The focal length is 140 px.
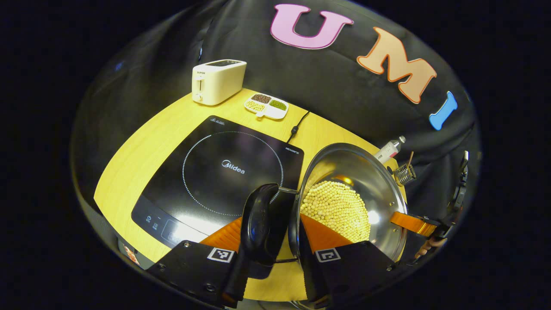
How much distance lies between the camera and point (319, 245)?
0.07m

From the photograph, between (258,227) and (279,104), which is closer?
(258,227)

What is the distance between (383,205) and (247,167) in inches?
11.89

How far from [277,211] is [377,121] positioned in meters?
0.61

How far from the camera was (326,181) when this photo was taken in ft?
0.76

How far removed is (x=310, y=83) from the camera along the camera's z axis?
1.584 feet

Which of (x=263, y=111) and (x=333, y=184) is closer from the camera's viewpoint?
(x=333, y=184)

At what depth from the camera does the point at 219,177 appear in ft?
0.80

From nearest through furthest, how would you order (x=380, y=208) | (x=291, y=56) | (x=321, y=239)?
(x=321, y=239) < (x=380, y=208) < (x=291, y=56)

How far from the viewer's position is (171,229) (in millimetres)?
157

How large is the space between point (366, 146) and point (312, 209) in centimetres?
54.9

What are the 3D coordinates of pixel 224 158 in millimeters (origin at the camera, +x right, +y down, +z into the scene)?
(-106, 1, 269)

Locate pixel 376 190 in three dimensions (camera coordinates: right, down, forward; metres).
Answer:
(0.210, 0.075, 0.222)

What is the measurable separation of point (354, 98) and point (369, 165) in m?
0.41

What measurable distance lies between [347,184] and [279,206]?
0.14 m

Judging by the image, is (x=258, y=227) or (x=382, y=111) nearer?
(x=258, y=227)

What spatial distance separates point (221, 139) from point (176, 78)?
1.862ft

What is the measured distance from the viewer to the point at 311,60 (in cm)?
39.6

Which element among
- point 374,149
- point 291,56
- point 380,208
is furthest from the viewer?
point 374,149

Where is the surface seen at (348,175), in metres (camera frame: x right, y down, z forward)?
(0.142, 0.039, 0.241)

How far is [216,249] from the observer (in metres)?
0.06

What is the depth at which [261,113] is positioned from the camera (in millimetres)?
452

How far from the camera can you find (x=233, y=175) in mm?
254
